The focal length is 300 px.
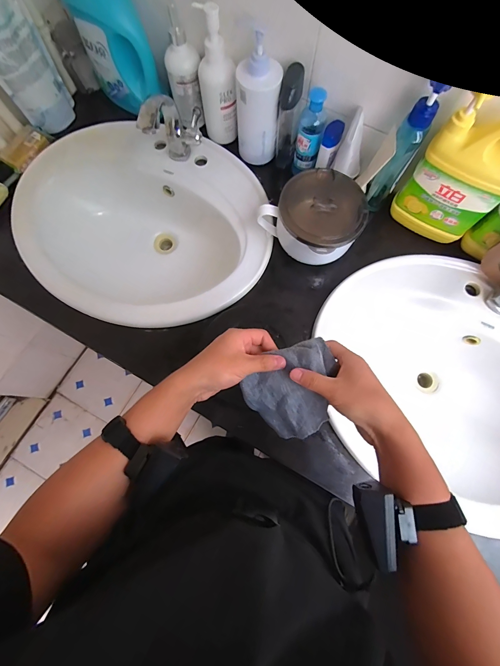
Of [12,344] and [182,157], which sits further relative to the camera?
[12,344]

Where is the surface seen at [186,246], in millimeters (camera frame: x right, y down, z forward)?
(-157, -213, 736)

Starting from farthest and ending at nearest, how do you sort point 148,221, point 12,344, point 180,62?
point 12,344 > point 148,221 > point 180,62

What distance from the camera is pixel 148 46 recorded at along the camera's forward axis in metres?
0.57

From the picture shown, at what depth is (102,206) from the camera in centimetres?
65.7

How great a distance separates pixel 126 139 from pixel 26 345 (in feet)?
2.71

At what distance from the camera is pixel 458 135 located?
1.432 ft

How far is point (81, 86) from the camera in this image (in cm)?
67.5

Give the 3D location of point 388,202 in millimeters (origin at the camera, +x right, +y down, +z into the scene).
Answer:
(283, -267, 609)

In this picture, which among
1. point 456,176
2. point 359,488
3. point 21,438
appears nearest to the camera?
point 359,488

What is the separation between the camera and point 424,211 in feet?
1.81

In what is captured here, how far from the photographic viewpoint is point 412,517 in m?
0.27

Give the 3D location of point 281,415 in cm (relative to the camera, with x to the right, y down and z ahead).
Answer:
(4.0, 10.4, 37.6)

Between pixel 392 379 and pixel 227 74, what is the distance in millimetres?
697

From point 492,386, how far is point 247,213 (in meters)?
0.62

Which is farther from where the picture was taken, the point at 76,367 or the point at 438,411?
the point at 76,367

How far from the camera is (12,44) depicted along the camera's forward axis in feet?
1.73

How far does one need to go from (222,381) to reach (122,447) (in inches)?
4.97

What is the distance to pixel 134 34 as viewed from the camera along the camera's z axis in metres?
0.56

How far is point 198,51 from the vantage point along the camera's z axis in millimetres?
551

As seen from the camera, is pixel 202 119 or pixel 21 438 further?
pixel 21 438

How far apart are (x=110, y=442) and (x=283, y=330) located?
32.4cm

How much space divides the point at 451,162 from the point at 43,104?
78.6 centimetres
